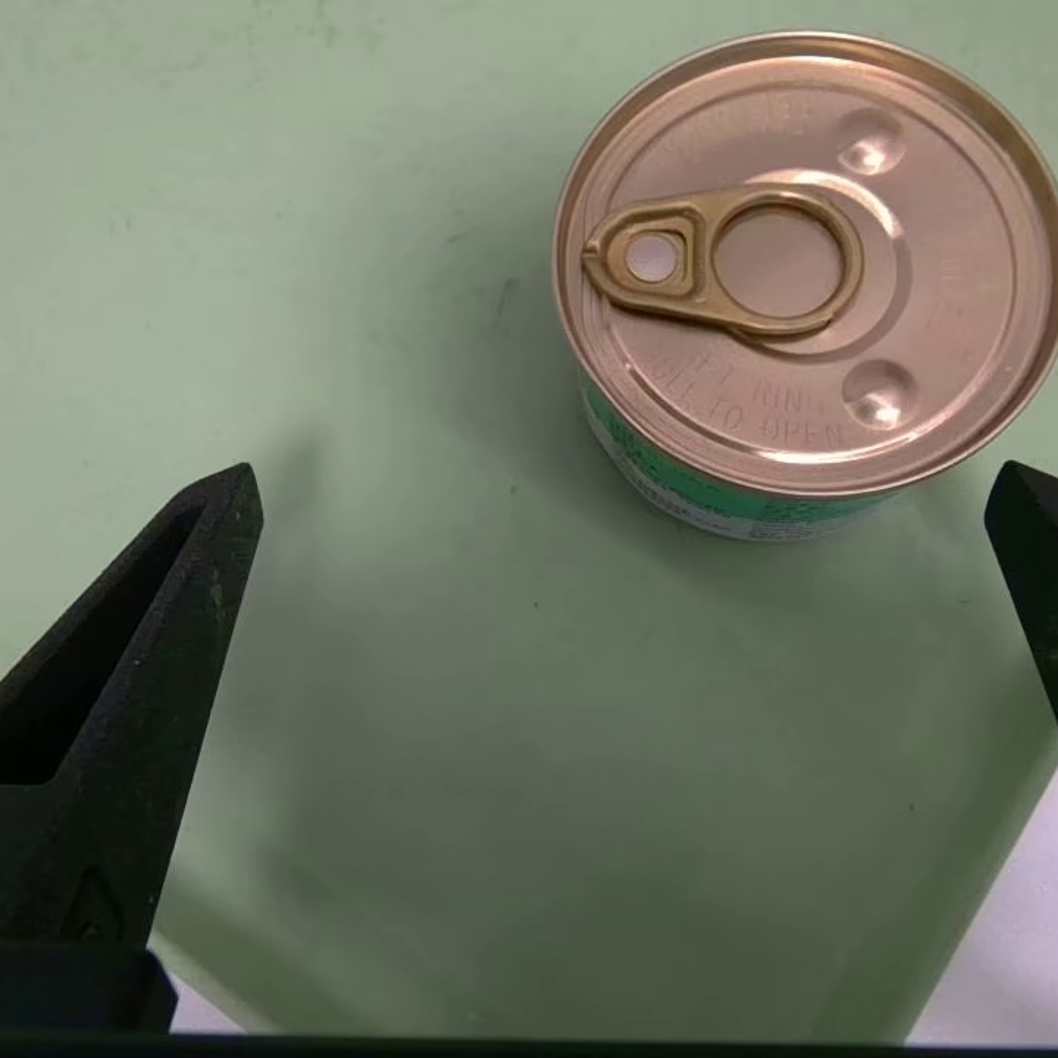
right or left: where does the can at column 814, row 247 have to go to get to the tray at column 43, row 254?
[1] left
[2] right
1
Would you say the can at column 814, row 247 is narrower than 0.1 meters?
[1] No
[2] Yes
2
